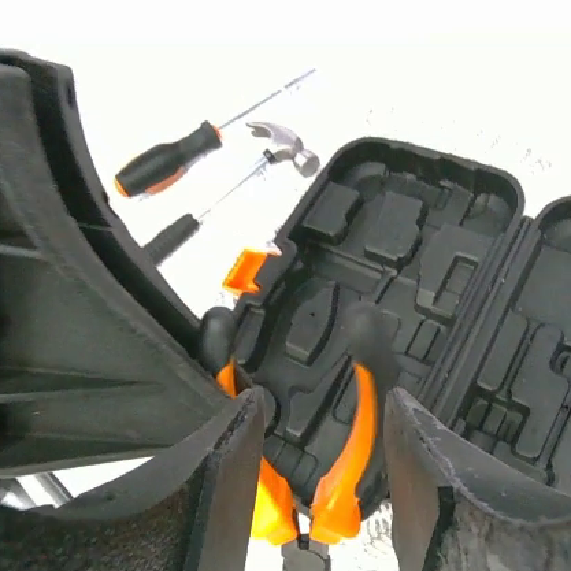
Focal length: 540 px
Would the slim screwdriver at <163, 163> be on the left or right hand side of a person looking over the camera's shoulder?
[a] left [b] right
a
Would the test x > width / 2 evaluate to true for the slim screwdriver at <163, 163>?
[a] yes [b] no
b
